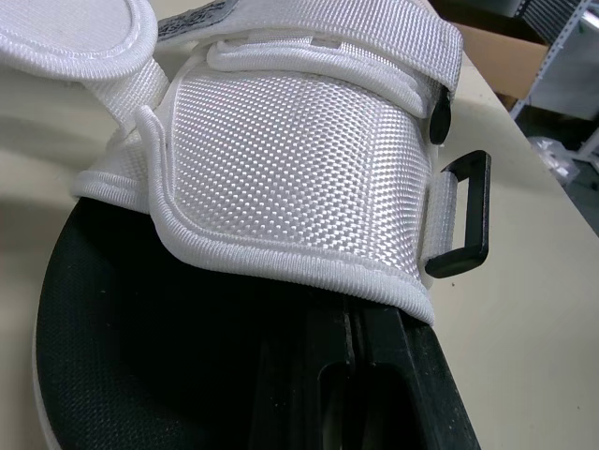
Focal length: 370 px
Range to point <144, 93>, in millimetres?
Looks like 104 mm.

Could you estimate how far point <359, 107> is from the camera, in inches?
About 3.4 in from the camera.

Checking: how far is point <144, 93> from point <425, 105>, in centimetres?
It's about 7.8 cm.

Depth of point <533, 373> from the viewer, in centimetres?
Looks like 12.1 cm.

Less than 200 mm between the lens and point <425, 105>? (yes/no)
Yes.

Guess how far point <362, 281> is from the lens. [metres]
Somewhere near 0.062 m.

